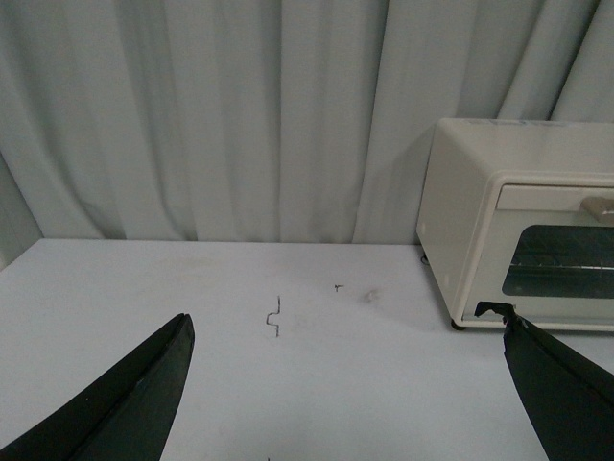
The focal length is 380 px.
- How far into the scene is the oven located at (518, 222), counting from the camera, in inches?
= 14.0
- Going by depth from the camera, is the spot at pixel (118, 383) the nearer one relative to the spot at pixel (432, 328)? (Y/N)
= Y
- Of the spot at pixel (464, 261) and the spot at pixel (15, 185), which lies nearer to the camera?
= spot at pixel (464, 261)
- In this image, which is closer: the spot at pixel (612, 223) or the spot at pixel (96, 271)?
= spot at pixel (612, 223)
